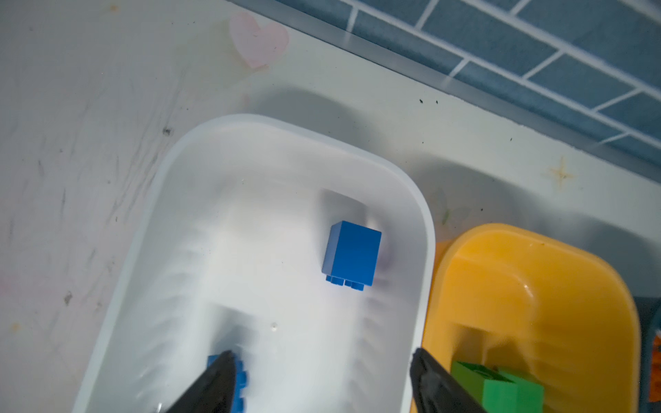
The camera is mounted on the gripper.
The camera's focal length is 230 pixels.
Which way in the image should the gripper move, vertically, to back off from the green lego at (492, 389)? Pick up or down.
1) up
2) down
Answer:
1
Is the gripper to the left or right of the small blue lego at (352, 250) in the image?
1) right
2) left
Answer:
2
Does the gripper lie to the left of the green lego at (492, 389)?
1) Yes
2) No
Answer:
1
